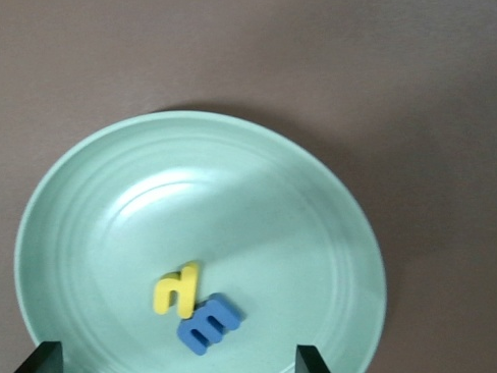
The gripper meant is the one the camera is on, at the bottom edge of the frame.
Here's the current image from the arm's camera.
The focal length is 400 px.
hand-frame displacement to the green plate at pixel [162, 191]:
1.3 cm left, 7.1 cm up, 6.0 cm forward
